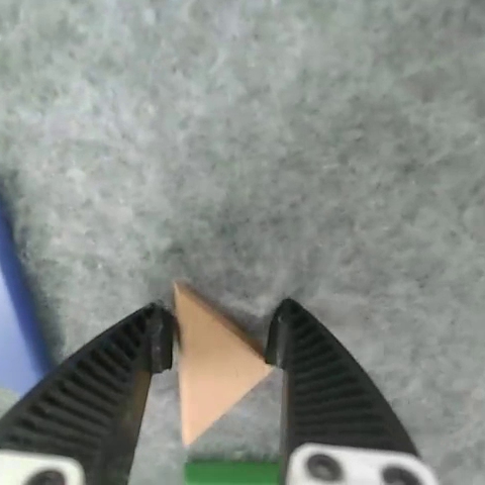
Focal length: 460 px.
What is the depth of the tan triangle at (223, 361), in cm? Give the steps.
Real size: about 2.2 cm
Edges: (178, 364), (264, 359)
Size in the image = sqrt((264 - 178)^2 + (364 - 359)^2) = 86 px
Distance = focal length * real size / size in the image = 460 * 2.2 / 86 = 11.8 cm
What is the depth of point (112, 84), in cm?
9.7
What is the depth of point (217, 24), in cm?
9.3
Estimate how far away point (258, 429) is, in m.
0.131
